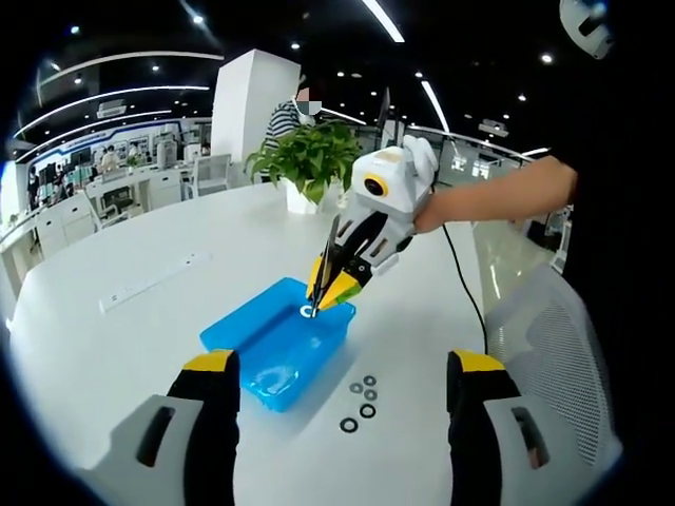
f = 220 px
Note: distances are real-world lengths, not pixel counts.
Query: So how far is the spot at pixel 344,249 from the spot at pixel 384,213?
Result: They're about 6.4 centimeters apart.
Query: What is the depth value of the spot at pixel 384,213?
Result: Maybe 25.6 centimeters.
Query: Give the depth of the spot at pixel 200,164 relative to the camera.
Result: 195.1 centimeters, roughly.
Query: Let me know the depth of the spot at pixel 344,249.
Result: 24.7 centimeters, roughly.
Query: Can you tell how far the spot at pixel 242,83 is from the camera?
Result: I'd estimate 231.1 centimeters.
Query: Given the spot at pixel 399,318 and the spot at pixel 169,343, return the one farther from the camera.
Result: The spot at pixel 399,318 is more distant.
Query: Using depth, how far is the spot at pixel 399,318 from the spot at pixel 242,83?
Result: It's about 361.3 centimeters.
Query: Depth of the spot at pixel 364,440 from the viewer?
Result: Roughly 16.9 centimeters from the viewpoint.
